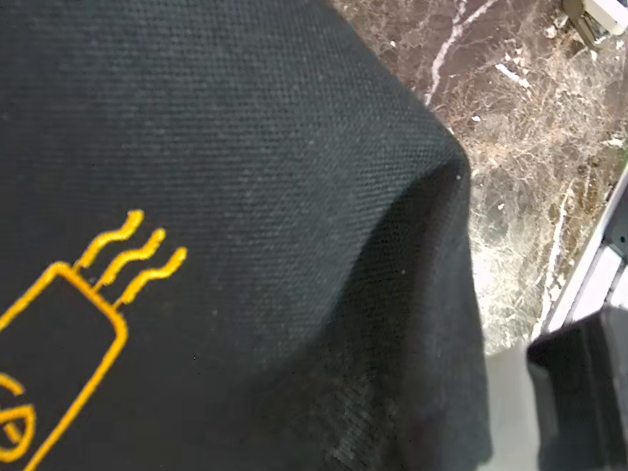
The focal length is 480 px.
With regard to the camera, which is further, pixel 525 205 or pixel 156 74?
pixel 525 205

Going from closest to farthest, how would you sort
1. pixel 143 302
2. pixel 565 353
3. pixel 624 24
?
pixel 565 353 < pixel 143 302 < pixel 624 24

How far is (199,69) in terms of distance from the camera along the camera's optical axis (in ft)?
0.319

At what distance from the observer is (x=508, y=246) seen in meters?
0.422

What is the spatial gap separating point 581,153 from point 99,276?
461mm

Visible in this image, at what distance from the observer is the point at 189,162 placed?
10.3cm

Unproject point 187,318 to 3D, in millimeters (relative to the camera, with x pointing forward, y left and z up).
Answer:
(112, 25, -16)

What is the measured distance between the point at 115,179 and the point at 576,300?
17.15 inches

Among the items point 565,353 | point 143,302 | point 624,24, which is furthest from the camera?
point 624,24

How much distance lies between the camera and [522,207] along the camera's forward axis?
42.7 centimetres

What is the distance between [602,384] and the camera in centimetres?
8.3

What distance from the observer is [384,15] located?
1.384ft

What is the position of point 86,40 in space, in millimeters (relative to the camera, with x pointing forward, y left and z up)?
(99, 41, 35)

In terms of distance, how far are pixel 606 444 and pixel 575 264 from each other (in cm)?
40.6

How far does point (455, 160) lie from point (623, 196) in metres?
0.449

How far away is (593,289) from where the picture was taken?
0.430 meters

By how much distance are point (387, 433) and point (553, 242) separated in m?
0.405

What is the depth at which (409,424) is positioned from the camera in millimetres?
80

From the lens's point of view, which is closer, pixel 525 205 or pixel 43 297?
pixel 43 297

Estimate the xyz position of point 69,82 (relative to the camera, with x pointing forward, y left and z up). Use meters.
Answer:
(0.104, 0.046, 0.028)

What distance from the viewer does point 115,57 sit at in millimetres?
99
